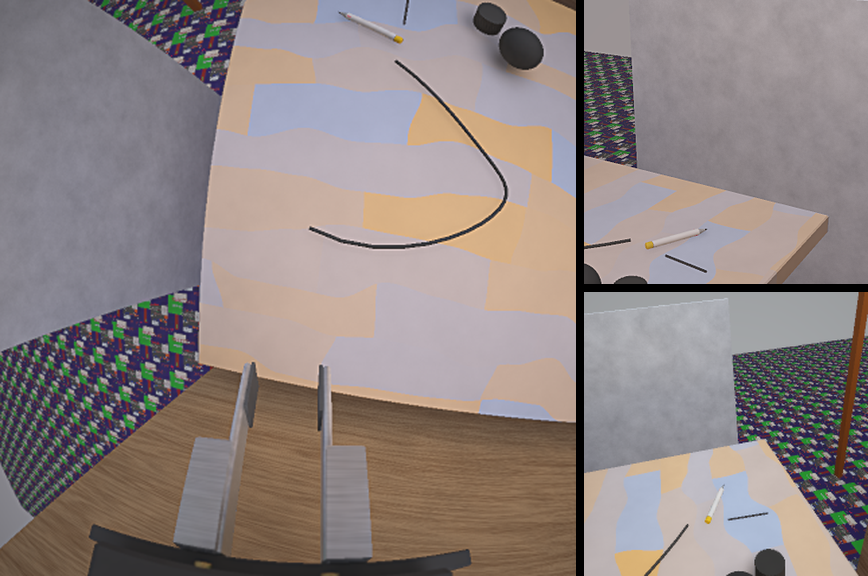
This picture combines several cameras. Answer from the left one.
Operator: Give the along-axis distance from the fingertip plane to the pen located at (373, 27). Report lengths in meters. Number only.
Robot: 0.348
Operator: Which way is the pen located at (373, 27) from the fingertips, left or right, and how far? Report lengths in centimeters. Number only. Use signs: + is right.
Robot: 7.9
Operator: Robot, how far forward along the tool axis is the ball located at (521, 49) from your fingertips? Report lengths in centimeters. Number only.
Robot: 27.0
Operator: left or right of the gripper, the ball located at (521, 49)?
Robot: right
